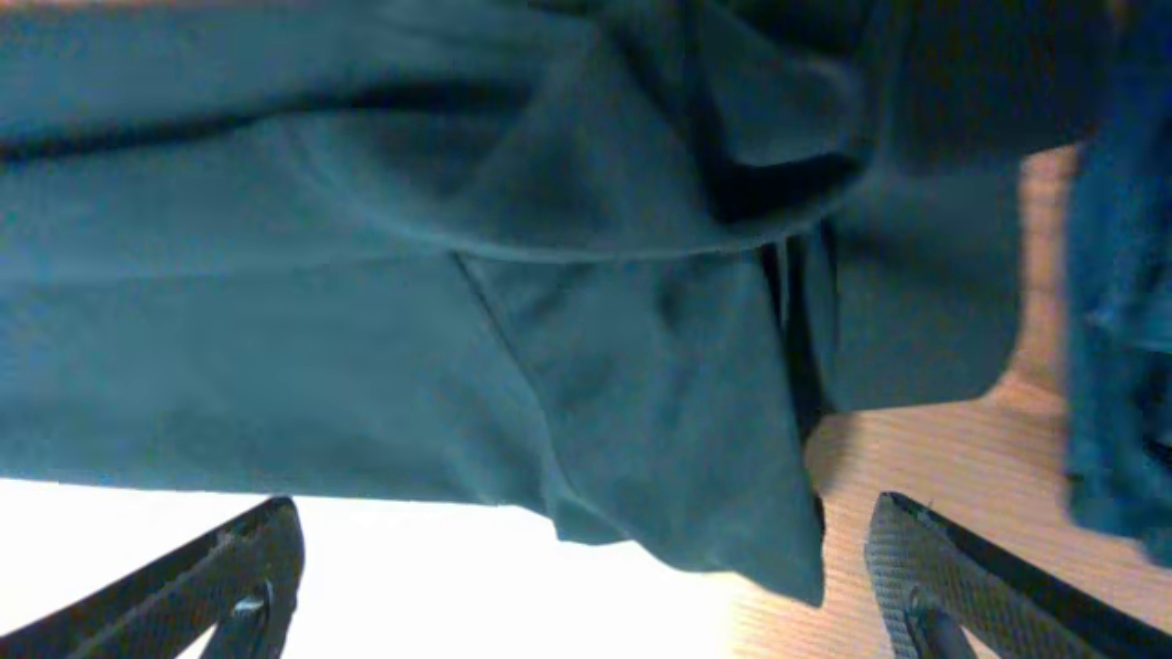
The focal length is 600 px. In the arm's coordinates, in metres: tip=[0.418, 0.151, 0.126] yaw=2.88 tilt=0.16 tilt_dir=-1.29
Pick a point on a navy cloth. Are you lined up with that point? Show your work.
Navy cloth: pixel (1121, 202)
Where the gripper would land: (611, 324)
Offset right in the image: about 0.155 m
Offset up in the image: about 0.047 m
Image right, in the arm's axes = (cos(yaw), sin(yaw)) = (cos(2.88), sin(2.88)) = (-0.966, 0.259)
Image up, in the arm's axes = (-sin(yaw), cos(yaw)) = (-0.259, -0.966)
Move = offset right * image right + offset up * image up = 0.155 * (-0.966, 0.259) + 0.047 * (-0.259, -0.966) = (-0.162, -0.005) m
Goal = tip + move = (0.418, 0.151) + (-0.162, -0.005) = (0.256, 0.146) m
Length of the move = sqrt((-0.162)^2 + (-0.005)^2) = 0.162 m
Lined up (within 0.02 m)? 0.162 >= 0.02, so no
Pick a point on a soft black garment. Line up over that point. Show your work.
Soft black garment: pixel (669, 140)
Where the gripper would land: (611, 324)
Offset right in the image: about 0.017 m
Offset up in the image: about 0.064 m
Image right, in the arm's axes = (cos(yaw), sin(yaw)) = (cos(2.88), sin(2.88)) = (-0.966, 0.259)
Image up, in the arm's axes = (-sin(yaw), cos(yaw)) = (-0.259, -0.966)
Move = offset right * image right + offset up * image up = 0.017 * (-0.966, 0.259) + 0.064 * (-0.259, -0.966) = (-0.033, -0.057) m
Goal = tip + move = (0.418, 0.151) + (-0.033, -0.057) = (0.385, 0.094) m
Length of the move = sqrt((-0.033)^2 + (-0.057)^2) = 0.066 m
Lined up before the move (within 0.02 m)? 0.066 >= 0.02, so no
